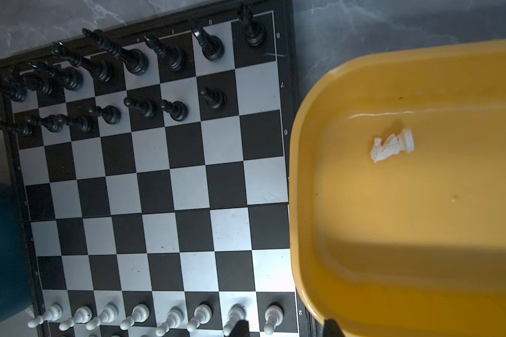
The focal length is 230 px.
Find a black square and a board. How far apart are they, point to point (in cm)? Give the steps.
Black square: pixel (225, 176), depth ~ 20.3 cm
Board: pixel (154, 202), depth ~ 21.8 cm
Gap in the image plane ~ 7.4 cm
Depth gap = 21.8 - 20.3 = 1.5 cm
Distance = sqrt(gap in the image plane**2 + depth gap**2) = sqrt(7.4**2 + 1.5**2) = 7.6 cm
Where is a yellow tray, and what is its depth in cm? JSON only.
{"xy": [457, 246], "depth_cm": 18.7}
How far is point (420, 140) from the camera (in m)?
0.185
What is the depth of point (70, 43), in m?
0.221
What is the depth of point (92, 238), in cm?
23.6
